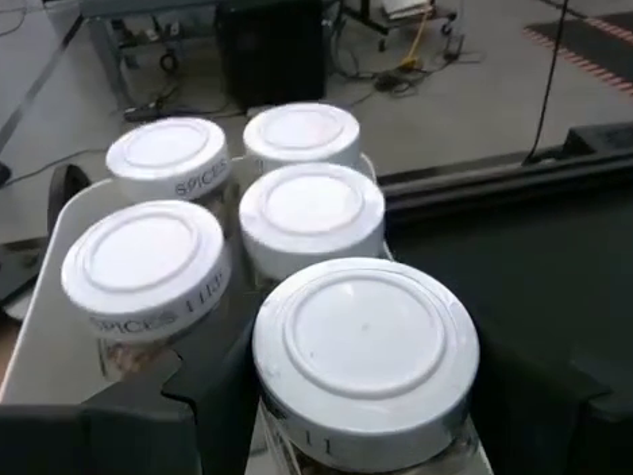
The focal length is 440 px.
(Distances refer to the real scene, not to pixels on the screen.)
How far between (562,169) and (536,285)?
0.107 m

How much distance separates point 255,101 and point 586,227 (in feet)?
7.430

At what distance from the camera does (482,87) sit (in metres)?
2.374

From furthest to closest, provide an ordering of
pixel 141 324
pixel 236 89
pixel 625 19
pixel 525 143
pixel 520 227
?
pixel 625 19
pixel 236 89
pixel 525 143
pixel 520 227
pixel 141 324

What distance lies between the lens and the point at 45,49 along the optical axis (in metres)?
3.228

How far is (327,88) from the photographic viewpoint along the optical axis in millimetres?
2476

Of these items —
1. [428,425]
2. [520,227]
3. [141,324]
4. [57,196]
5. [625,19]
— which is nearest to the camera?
[428,425]

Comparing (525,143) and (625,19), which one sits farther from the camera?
(625,19)

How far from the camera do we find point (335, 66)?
8.790 ft

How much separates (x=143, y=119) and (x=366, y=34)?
66.74 inches

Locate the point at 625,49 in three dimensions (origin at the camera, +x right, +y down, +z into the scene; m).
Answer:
(1.848, -1.126, 2.621)

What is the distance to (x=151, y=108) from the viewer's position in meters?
2.353

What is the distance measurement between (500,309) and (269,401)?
18.8 centimetres

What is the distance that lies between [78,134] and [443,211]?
2.404 metres

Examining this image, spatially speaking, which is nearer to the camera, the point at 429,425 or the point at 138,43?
the point at 429,425

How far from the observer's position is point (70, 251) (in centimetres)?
12.9

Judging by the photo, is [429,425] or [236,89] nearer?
[429,425]

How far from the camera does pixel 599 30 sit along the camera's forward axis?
2.864 m

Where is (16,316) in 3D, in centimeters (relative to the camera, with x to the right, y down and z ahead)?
(-15.7, 4.1, 22.5)

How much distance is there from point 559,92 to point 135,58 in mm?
2466

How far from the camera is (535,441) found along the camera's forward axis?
0.069m

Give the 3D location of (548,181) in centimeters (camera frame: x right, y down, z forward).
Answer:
(15.7, -3.8, 29.7)

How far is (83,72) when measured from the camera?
2.854 meters
